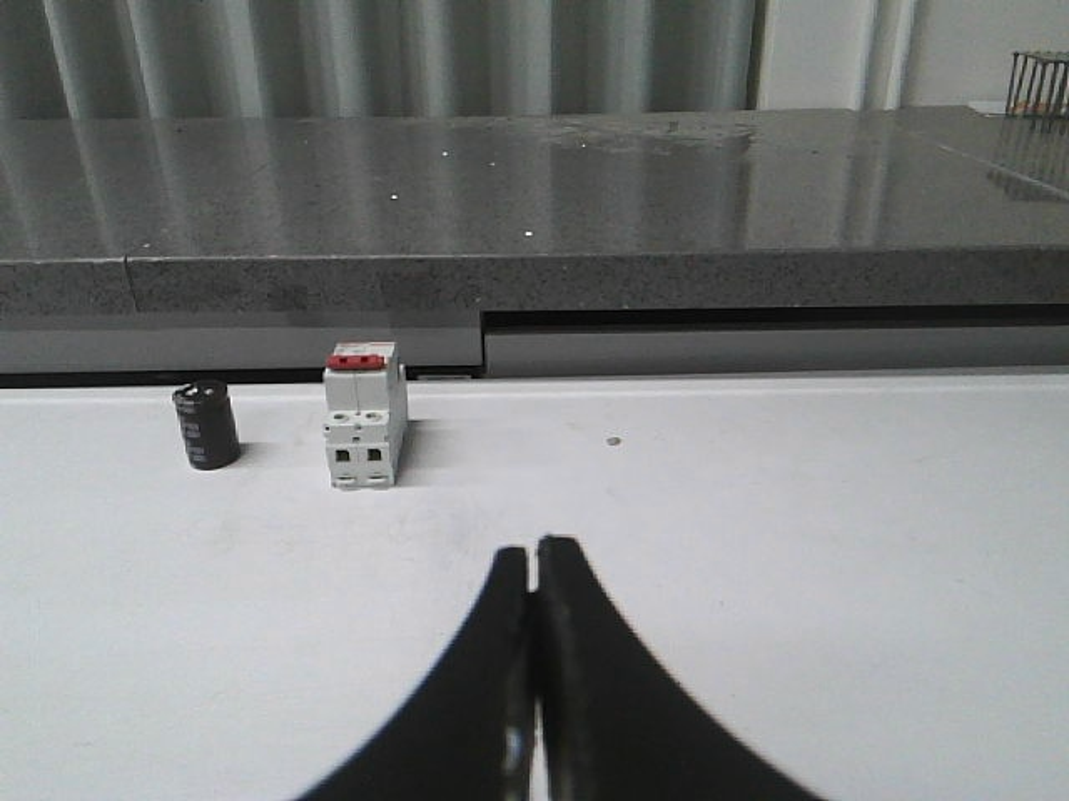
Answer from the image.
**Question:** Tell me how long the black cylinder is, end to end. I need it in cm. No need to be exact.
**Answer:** 5 cm

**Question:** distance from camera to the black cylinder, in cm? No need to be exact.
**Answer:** 47 cm

